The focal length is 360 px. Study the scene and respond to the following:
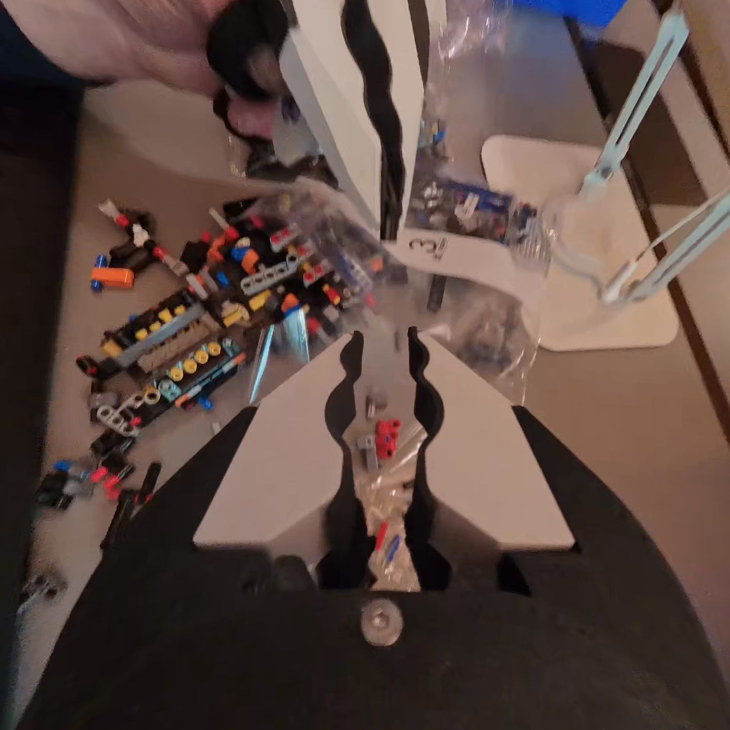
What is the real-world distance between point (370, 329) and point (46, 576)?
0.226 metres

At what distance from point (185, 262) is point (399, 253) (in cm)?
14.8

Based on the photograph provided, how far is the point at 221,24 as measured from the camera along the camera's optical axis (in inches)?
5.79

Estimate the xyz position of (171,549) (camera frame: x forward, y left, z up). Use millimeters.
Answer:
(63, 32, -31)

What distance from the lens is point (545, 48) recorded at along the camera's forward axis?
16.83 inches

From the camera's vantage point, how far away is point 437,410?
9.3cm

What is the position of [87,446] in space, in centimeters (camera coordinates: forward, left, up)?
(21.9, 15.8, -4.7)

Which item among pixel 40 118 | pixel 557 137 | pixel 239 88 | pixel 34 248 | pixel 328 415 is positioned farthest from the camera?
pixel 557 137

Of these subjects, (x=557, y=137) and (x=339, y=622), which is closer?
(x=339, y=622)

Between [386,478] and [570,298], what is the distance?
228 mm

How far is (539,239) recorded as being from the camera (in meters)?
0.285

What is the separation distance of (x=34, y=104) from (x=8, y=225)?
9.8 centimetres

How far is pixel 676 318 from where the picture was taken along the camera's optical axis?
1.084 feet

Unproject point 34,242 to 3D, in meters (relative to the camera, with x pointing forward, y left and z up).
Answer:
(0.233, 0.197, 0.073)

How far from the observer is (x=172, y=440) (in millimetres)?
228

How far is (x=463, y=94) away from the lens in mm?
375

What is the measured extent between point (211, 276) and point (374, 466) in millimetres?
165

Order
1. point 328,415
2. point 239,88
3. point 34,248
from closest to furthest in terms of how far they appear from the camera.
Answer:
point 328,415
point 239,88
point 34,248

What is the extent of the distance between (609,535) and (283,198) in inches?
9.63

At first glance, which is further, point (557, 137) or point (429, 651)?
point (557, 137)

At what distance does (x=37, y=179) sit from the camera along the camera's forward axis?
0.804 ft

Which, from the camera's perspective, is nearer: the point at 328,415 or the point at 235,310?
the point at 328,415

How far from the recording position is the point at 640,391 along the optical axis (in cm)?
30.2
